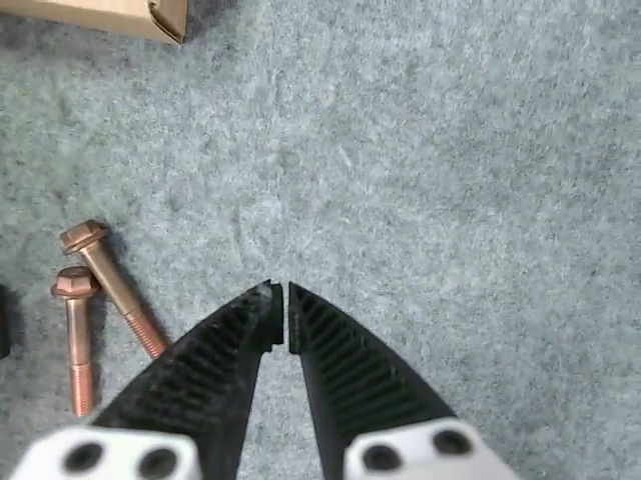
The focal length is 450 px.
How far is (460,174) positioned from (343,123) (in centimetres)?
5.9

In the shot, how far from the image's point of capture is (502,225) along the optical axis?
8.47 inches

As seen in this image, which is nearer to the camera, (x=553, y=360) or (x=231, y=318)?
(x=231, y=318)

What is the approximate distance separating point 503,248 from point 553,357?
0.064 m

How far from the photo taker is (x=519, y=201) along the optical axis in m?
0.213

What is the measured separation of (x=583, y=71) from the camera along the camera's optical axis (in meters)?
0.202

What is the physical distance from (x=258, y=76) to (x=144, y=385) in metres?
0.145

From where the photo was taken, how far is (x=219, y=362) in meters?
0.100

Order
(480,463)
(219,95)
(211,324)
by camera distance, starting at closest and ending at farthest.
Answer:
(480,463) < (211,324) < (219,95)

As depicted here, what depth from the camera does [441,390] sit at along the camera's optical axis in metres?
0.232

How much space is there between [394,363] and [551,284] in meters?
0.156

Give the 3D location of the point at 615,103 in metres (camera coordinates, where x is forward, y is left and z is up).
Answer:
(0.205, -0.135, 0.059)

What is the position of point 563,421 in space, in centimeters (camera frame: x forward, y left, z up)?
(23.8, -13.0, -9.8)

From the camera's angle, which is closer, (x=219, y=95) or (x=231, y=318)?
(x=231, y=318)

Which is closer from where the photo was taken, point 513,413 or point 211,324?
point 211,324

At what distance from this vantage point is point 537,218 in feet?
0.706

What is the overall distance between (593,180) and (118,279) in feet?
0.728

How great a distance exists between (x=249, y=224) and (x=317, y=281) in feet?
0.138

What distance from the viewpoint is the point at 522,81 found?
0.202 meters

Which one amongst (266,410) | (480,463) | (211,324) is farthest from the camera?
(266,410)

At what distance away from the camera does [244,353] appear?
4.18 inches

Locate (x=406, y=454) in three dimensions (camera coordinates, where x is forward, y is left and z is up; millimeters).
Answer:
(75, -15, -36)

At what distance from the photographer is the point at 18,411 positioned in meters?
0.224
